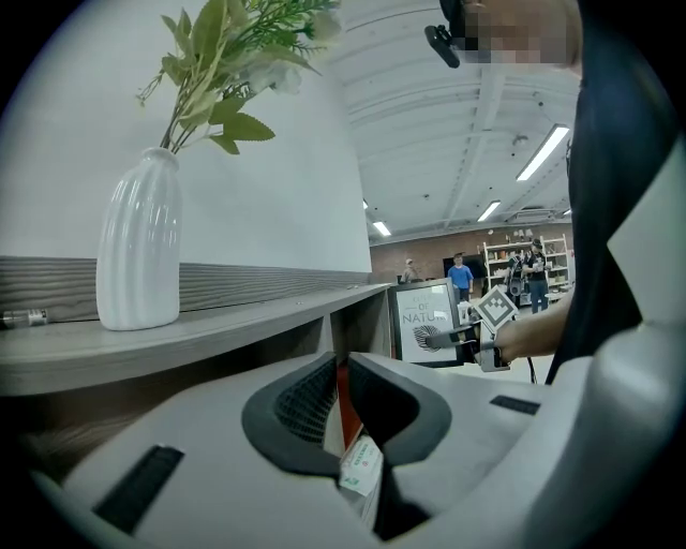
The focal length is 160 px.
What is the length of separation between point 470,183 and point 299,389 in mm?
3789

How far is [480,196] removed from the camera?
108.31 inches

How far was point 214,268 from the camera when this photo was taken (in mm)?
163

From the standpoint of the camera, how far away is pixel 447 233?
376.7cm

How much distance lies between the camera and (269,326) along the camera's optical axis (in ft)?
0.310

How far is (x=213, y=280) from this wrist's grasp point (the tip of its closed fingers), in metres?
0.172

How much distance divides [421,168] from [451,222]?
2243 millimetres

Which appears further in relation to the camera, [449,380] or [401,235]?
[401,235]

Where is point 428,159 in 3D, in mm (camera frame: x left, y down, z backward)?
(-1281, -1730, -1967)

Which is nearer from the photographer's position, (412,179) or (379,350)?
(379,350)

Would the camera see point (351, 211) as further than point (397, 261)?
No

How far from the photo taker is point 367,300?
451 mm

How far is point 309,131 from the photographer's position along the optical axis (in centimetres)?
39.9

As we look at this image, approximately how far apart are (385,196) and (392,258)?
64.44 inches

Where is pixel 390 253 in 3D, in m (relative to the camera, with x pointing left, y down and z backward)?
(-1.251, -0.538, -4.119)

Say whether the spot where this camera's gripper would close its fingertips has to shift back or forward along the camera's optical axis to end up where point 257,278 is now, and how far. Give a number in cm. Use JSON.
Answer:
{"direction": "forward", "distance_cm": 10.8}

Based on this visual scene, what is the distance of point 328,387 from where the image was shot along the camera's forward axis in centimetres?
9.5

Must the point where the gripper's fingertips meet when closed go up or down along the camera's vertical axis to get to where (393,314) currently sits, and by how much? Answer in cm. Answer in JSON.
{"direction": "down", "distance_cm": 5.0}

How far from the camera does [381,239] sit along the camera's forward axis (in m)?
4.057

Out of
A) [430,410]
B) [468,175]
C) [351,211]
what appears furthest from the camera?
[468,175]

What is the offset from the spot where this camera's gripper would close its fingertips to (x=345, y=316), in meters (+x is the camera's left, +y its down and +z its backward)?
(0.000, 0.077, -0.371)

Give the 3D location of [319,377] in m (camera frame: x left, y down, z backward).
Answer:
(0.014, 0.062, -0.086)

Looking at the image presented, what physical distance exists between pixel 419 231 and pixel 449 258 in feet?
3.500

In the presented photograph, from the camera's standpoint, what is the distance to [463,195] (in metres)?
2.801

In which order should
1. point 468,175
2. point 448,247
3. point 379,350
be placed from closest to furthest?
point 379,350
point 468,175
point 448,247

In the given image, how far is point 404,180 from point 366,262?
2594 mm

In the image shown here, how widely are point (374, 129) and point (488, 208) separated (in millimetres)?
3594
